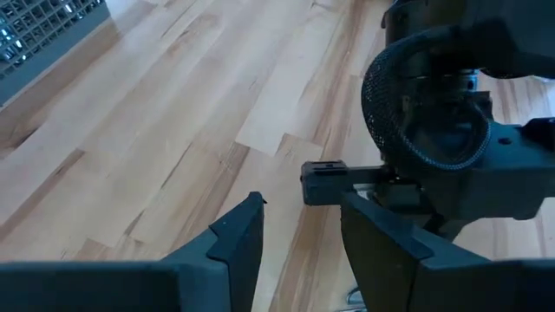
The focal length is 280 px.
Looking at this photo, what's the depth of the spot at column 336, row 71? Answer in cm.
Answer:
The spot at column 336, row 71 sits about 37.5 centimetres away.
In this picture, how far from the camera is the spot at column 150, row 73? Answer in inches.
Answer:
Somewhere near 12.9 inches.
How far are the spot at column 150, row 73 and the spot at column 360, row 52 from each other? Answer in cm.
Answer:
Around 28.3 centimetres.
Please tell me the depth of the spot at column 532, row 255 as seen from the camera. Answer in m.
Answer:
Around 0.269 metres.
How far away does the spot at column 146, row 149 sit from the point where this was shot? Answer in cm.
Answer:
It's roughly 27.4 centimetres from the lens.
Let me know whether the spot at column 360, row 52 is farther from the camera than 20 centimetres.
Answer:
Yep.
